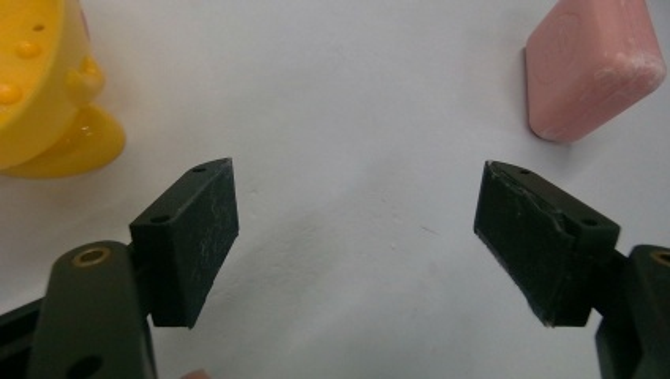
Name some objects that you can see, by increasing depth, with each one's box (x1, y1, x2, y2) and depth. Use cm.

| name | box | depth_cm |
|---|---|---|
| yellow plastic toy | [0, 0, 125, 178] | 10.4 |
| pink soap bar | [526, 0, 665, 142] | 15.0 |

